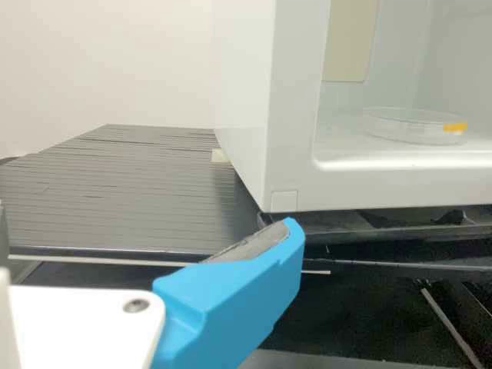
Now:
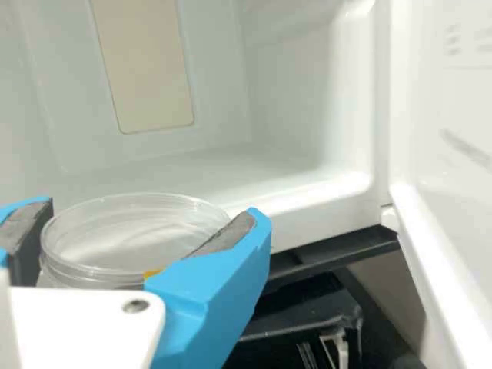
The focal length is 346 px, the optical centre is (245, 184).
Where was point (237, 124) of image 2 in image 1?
[402, 90]
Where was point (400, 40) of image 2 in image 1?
out of view
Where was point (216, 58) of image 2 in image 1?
[403, 23]
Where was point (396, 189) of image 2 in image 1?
out of view
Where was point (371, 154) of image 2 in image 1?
out of view
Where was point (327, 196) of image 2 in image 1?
out of view
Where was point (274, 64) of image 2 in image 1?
[479, 36]
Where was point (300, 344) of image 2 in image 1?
out of view
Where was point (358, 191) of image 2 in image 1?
out of view
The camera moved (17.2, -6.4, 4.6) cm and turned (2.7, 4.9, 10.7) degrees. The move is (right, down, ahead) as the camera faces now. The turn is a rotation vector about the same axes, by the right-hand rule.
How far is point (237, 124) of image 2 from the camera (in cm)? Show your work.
In image 1: (402, 90)
Lens distortion: small
Corrected for the turn = (402, 90) rotated by (-2.7, -4.9, -10.7) degrees = (348, 86)
Shift in x = 348 - 237 = 111 px
Pixels from centre = 348 - 245 = 103 px
Depth = (focal length * move right - pixels from centre * move ahead) / shift = (346 * 17.2 - 103 * 4.6) / 111 = (5951.2 - 473.8) / 111 = 5477.4 / 111 = 49.3 cm
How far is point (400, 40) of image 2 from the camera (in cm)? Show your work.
In image 1: out of view, so can't triangulate
Estimated depth ~ 23.2 cm
